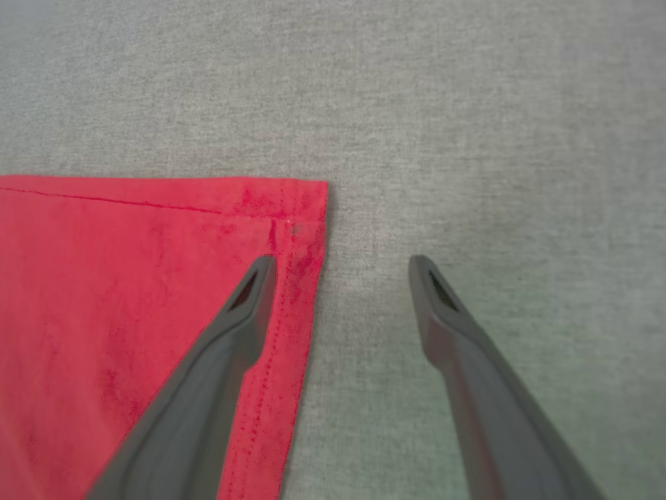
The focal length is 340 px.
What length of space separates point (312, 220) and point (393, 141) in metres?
0.043

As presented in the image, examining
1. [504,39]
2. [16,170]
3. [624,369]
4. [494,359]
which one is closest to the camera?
[494,359]

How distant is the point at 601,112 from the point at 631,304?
0.065 metres

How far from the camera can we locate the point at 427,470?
110 mm

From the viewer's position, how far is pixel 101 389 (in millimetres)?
139

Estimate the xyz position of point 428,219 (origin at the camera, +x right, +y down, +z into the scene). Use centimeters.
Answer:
(3.4, -1.1, 12.0)

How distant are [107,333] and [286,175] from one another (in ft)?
0.327

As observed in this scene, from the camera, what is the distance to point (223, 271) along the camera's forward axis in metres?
0.133

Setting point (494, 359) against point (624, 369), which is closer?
point (494, 359)

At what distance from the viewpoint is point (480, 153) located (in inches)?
4.71

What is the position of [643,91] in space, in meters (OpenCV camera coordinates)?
(0.107, -0.055, 0.111)

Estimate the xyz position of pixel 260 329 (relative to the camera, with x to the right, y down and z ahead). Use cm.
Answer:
(-1.8, 2.0, 8.7)

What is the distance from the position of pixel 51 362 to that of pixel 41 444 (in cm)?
3.4

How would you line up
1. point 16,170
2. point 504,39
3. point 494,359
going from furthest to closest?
point 16,170
point 504,39
point 494,359

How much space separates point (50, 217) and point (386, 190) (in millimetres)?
155

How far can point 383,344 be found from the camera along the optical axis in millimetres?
117

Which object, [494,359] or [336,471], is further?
[336,471]

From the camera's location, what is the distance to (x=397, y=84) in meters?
0.132

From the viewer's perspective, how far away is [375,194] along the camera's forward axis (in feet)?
0.412

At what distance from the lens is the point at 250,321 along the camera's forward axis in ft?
0.270

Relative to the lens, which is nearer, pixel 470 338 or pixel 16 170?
pixel 470 338

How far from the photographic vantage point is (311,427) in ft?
0.391

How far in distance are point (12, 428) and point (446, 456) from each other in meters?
0.183
